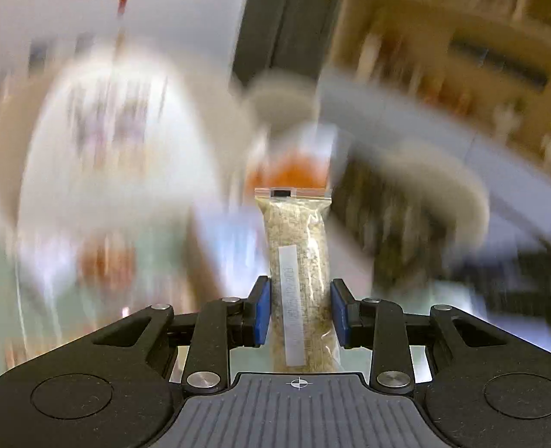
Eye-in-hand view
Query: how far away is the surface at (468, 104) from the camera in this shot
[1] 66.8 inches
[2] 44.4 inches
Result: 2
Query: Which has the larger depth value, the surface at (342, 156) or the surface at (107, 130)?
[1] the surface at (342, 156)
[2] the surface at (107, 130)
Result: 1
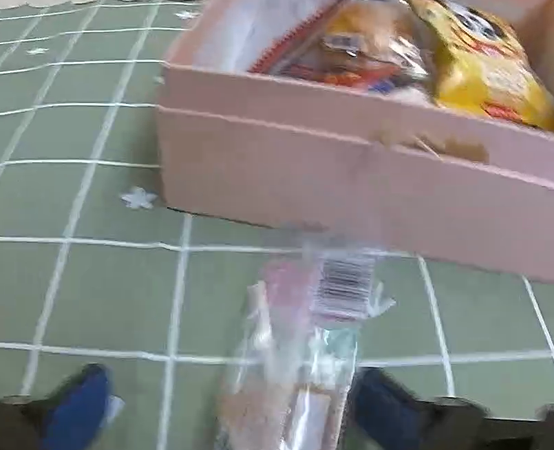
Query: how far away is the surface at (99, 141) from the camera in this shot
[1] 57.8 inches
[2] 31.5 inches
[3] 17.2 inches
[4] 9.3 inches
Result: 4
Query: Which has the larger depth value, the surface at (220, 437) or the surface at (243, 40)?
[1] the surface at (220, 437)
[2] the surface at (243, 40)
Result: 2
